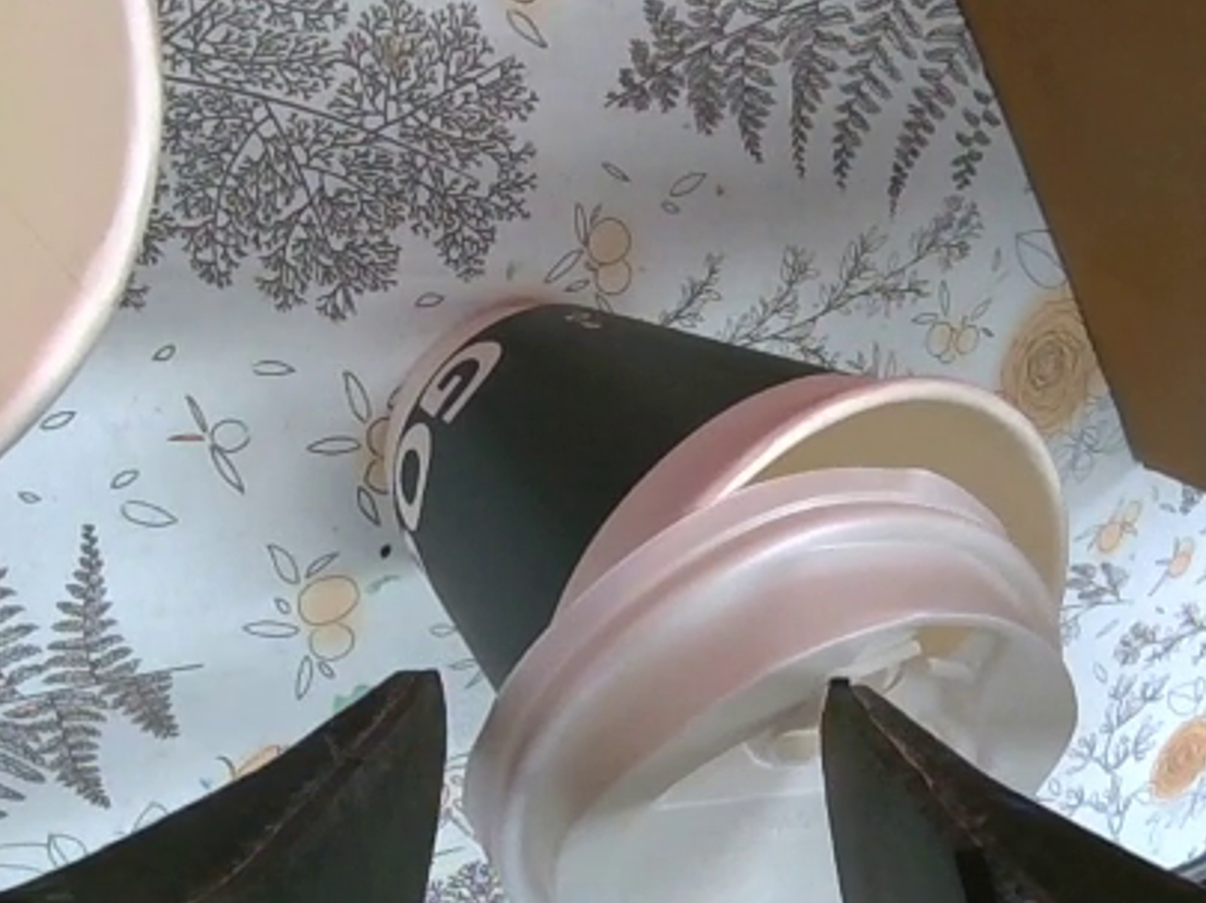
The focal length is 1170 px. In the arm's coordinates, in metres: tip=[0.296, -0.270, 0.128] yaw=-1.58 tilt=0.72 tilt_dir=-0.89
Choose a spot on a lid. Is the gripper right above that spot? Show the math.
Lid: pixel (644, 764)
Going straight down, the gripper lands at: (554, 642)
Offset right in the image ≈ -0.006 m (measured parallel to the ground, though from here the point appears right of the landing spot)
Offset up in the image ≈ 0.000 m
Image right, in the arm's axes = (cos(yaw), sin(yaw)) = (cos(-1.58), sin(-1.58)) = (-0.009, -1.000)
Image up, in the arm's axes = (-sin(yaw), cos(yaw)) = (1.000, -0.009)
Move = offset right * image right + offset up * image up = -0.006 * (-0.009, -1.000) + 0.000 * (1.000, -0.009) = (0.000, 0.006) m
Target = tip + move = (0.296, -0.270) + (0.000, 0.006) = (0.296, -0.264) m
Length of the move = sqrt(0.000^2 + 0.006^2) = 0.006 m
Lined up (within 0.02 m)? 0.006 < 0.02, so yes
